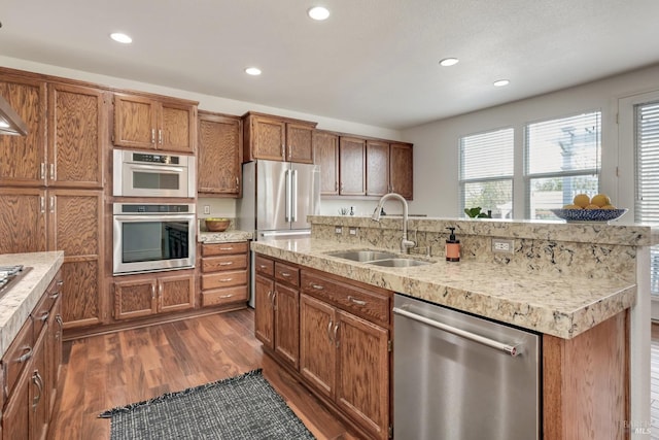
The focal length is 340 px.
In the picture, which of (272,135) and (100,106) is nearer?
(100,106)

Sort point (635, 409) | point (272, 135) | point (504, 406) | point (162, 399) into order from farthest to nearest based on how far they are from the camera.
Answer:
point (272, 135), point (162, 399), point (635, 409), point (504, 406)

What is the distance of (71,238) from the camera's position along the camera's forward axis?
3066 millimetres

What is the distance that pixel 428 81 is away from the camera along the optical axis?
12.5ft

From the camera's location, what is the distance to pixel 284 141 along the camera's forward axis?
4355 mm

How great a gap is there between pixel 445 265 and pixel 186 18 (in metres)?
2.49

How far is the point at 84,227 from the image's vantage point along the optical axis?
3.12 meters

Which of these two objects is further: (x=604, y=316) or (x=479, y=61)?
(x=479, y=61)

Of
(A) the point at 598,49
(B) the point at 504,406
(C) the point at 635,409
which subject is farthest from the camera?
(A) the point at 598,49

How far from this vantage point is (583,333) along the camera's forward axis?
1054mm

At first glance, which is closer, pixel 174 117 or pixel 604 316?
pixel 604 316

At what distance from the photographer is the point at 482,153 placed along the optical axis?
505 cm

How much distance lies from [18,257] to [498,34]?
3.87 m

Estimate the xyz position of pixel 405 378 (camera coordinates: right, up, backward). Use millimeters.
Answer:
(324, -678, -1440)

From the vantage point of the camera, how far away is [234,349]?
2861 millimetres

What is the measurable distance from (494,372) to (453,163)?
478cm

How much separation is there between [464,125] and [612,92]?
1.83 meters

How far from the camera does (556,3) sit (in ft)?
7.61

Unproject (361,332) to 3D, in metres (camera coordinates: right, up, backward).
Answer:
(0.16, -0.56, -1.67)

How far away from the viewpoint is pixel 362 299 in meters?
1.66

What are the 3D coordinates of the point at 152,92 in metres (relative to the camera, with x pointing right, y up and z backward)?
(-2.04, 1.47, -3.88)

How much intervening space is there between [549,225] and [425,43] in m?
2.08

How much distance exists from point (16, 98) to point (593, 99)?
5745 millimetres
